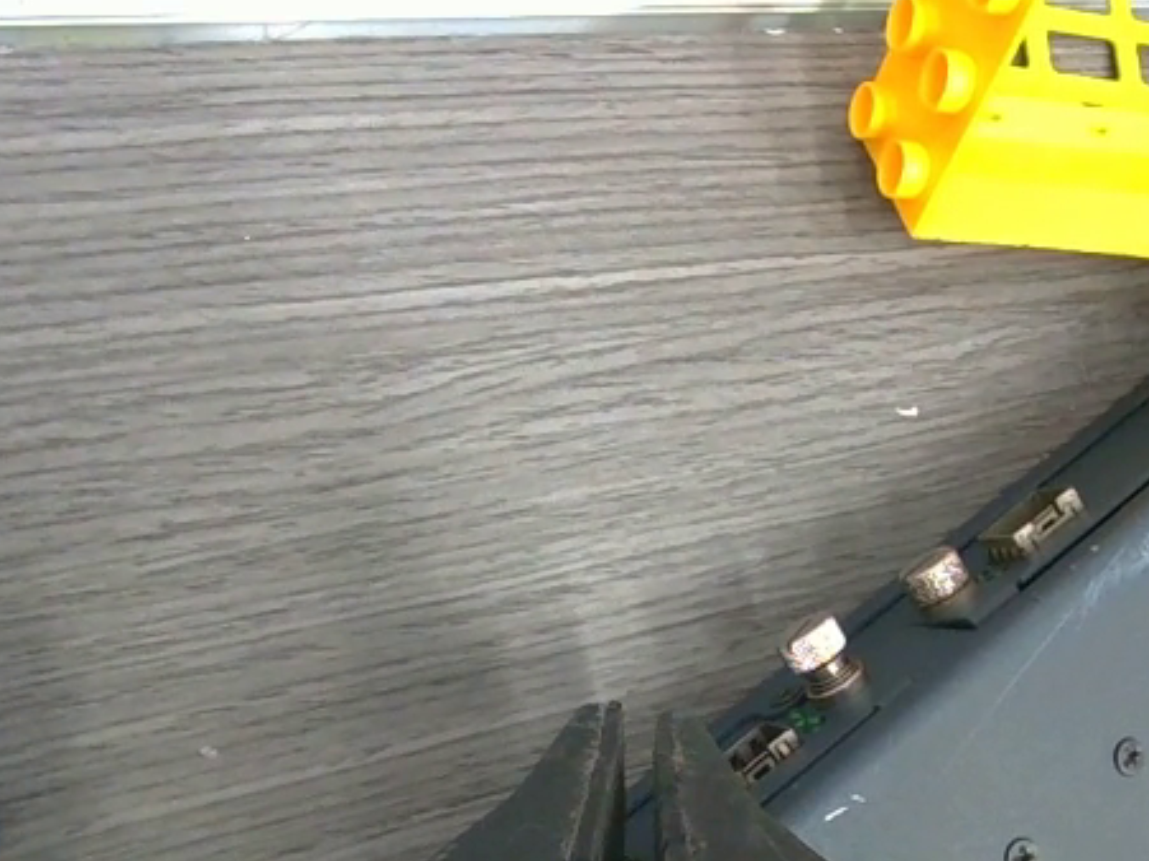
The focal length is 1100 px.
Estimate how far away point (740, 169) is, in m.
0.19
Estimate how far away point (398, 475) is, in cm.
17.1
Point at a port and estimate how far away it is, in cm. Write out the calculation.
Location: (1022, 533)
Endpoints: (988, 557), (1078, 494)
Size in the image = sqrt((1078 - 988)**2 + (557 - 494)**2) = 110 px
True size ~ 1.7 cm
Depth = focal length * true size / size in the image = 1100 * 1.7 / 110 = 17.0 cm
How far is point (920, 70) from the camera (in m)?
0.17
